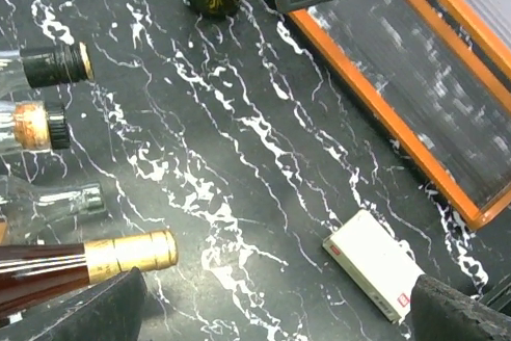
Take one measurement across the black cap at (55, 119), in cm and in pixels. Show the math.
Actual span ≈ 2.6 cm
Edge pixels: (53, 102), (61, 149)
Apparent span = √((61 − 53)² + (149 − 102)²) = 48 px
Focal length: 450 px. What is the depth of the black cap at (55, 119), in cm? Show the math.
Distance = focal length × actual span ÷ apparent span = 450 × 2.6 ÷ 48 = 24.4 cm
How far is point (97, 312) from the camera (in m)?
0.111
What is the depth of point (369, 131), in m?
0.563
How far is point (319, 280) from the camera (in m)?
0.489
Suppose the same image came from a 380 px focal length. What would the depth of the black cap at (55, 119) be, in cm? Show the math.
Distance = focal length × actual span ÷ apparent span = 380 × 2.6 ÷ 48 = 20.6 cm
